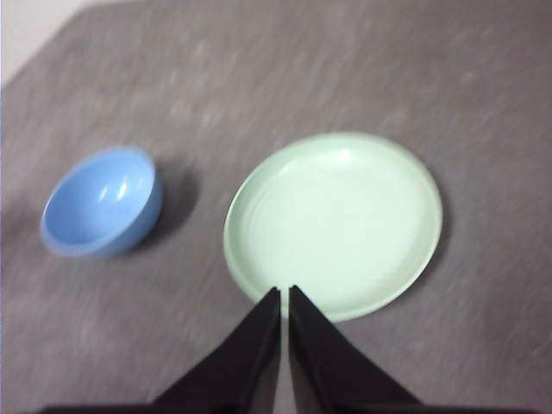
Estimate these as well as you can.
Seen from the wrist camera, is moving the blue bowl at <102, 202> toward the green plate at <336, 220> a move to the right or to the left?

Right.

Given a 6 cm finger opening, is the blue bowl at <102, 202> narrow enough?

No.

